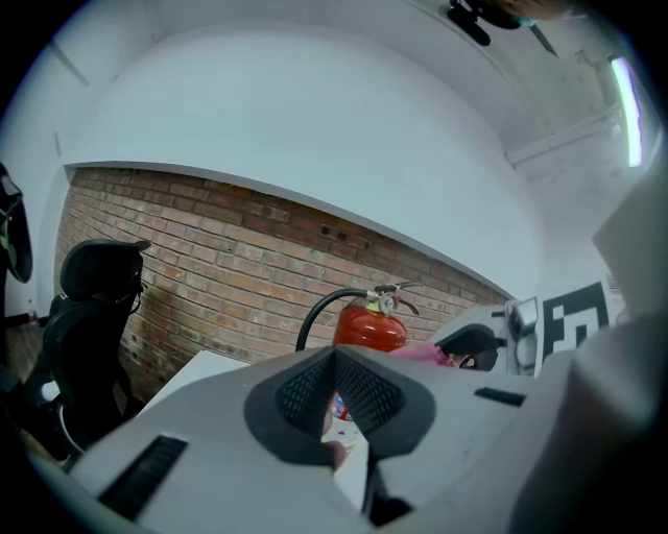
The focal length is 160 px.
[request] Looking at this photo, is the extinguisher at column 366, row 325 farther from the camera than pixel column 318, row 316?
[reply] No.
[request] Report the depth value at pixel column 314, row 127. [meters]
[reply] 0.465 meters.
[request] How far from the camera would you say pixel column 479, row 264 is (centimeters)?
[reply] 67.7 centimeters.
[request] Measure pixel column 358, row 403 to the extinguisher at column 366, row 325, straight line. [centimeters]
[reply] 16.3 centimeters.
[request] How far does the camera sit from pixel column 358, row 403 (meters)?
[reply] 0.078 meters.
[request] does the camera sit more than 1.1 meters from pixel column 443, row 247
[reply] No.
